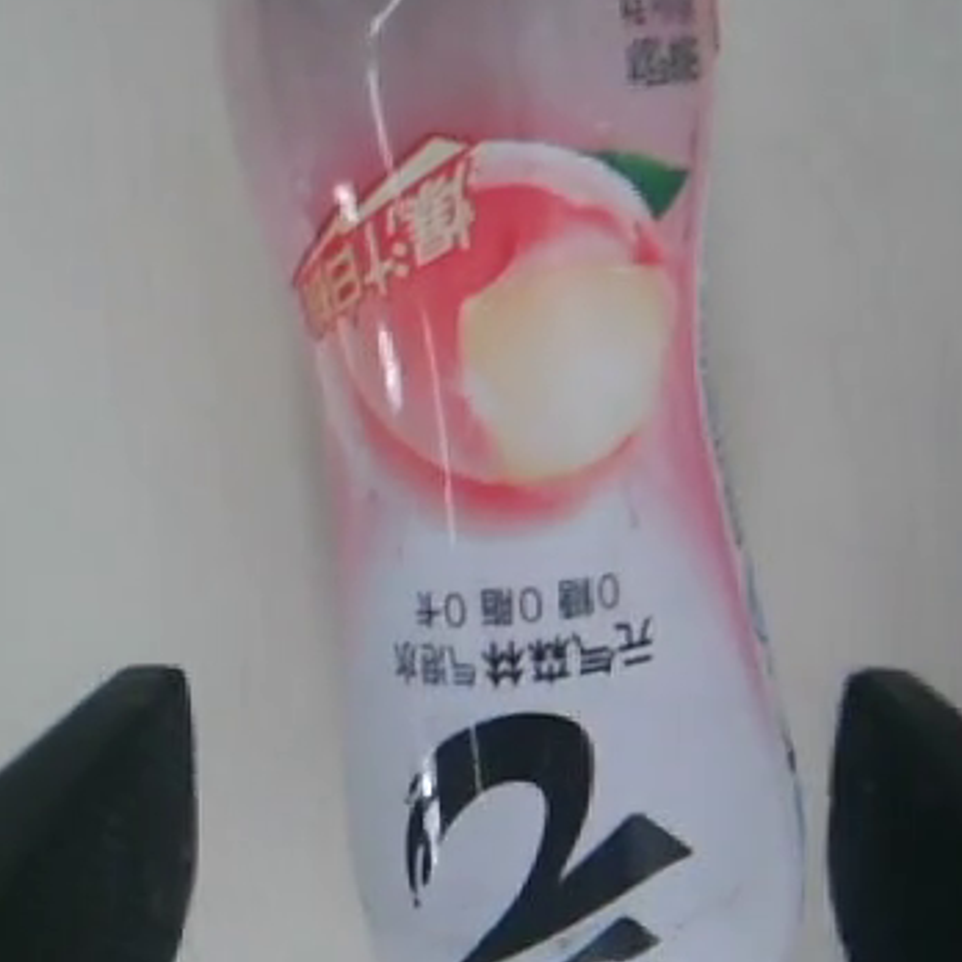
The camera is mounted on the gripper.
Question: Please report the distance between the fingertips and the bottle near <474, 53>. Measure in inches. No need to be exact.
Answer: Around 3 in to the bottle near <474, 53>.

